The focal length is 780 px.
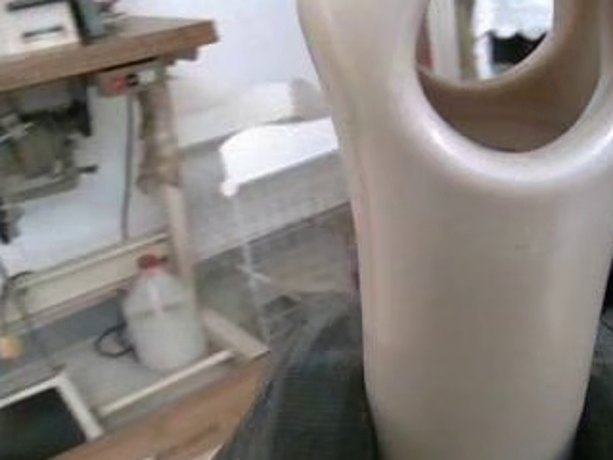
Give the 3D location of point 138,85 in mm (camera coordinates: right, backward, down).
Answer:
(-257, -1276, -225)

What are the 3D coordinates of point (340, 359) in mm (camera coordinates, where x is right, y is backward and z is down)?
(3, -76, 13)

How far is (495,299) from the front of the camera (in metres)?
0.059

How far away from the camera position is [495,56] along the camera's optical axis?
1194mm

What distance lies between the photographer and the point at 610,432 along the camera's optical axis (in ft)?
0.221

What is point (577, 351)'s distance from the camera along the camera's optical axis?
6.2 centimetres

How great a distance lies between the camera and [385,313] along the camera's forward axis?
65mm

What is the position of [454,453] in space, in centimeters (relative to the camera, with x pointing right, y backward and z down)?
(1.3, -6.7, 2.0)

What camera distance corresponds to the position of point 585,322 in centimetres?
6.3

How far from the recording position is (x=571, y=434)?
6.7cm

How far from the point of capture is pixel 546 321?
6.0 cm

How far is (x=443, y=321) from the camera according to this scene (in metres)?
0.061
